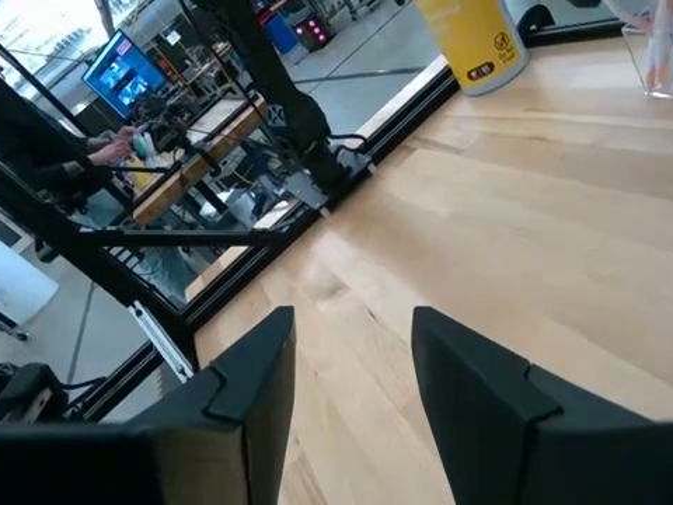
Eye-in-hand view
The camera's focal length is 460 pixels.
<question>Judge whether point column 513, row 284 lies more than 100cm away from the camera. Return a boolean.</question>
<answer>false</answer>
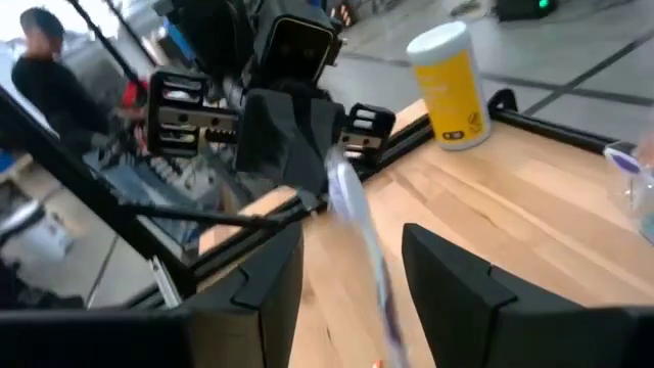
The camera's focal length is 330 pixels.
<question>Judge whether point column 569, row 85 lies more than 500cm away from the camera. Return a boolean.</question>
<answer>false</answer>
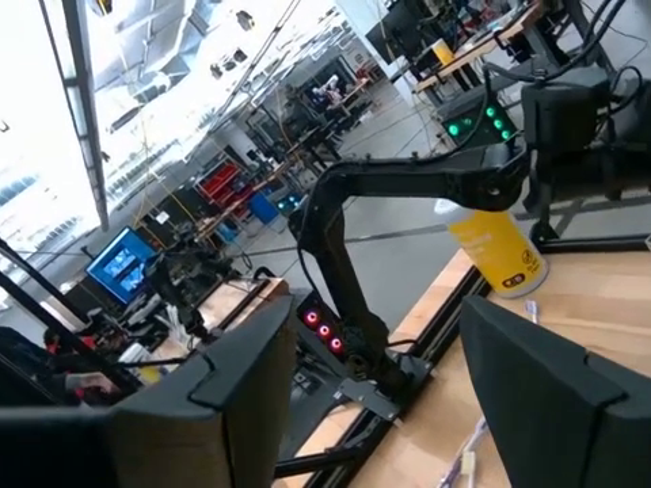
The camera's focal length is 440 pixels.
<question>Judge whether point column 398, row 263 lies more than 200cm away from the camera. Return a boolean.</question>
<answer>true</answer>
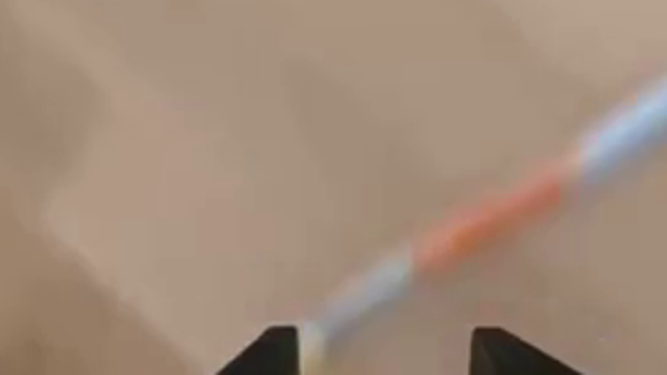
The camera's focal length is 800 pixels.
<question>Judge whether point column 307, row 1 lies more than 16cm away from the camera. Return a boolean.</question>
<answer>true</answer>
